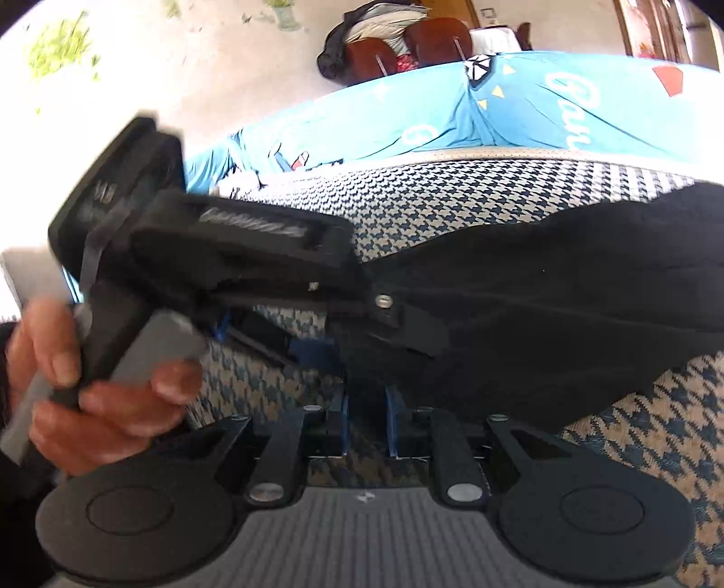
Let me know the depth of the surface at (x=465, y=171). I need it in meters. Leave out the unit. 0.454
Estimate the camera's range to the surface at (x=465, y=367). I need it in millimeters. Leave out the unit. 203
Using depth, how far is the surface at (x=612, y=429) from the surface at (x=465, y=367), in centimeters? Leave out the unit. 10.0
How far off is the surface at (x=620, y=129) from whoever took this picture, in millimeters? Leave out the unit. 331
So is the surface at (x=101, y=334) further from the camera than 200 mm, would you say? No.
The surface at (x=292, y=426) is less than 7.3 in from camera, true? Yes.
